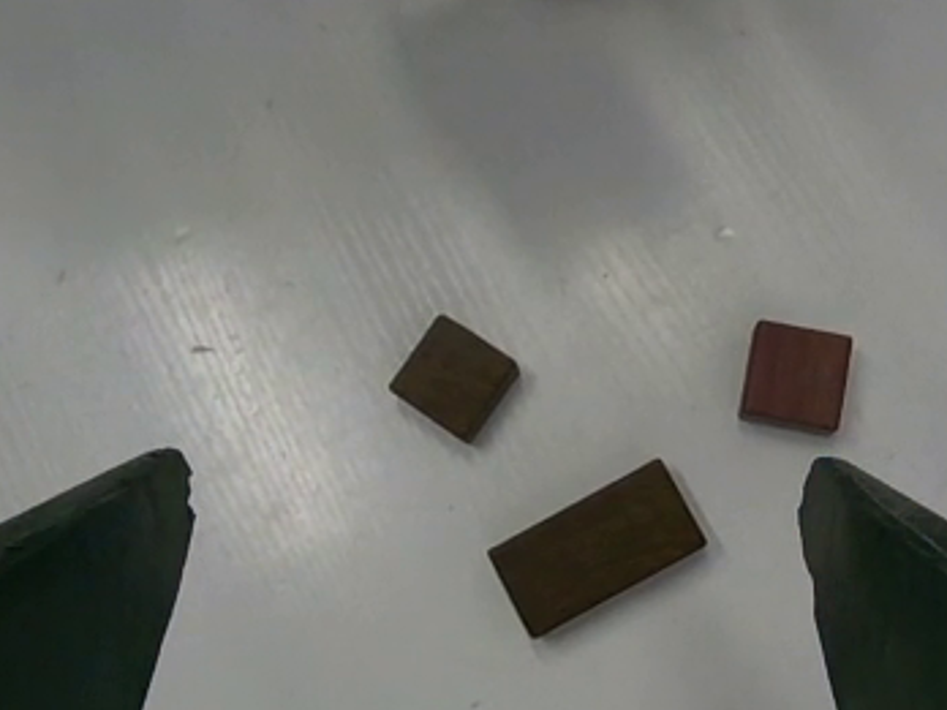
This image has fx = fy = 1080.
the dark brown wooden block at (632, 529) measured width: 2.8 centimeters.
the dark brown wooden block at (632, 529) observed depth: 31.8 centimeters.
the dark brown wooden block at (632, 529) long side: 5.9 centimeters.
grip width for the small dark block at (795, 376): 3.0 centimeters.
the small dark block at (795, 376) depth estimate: 32.2 centimeters.
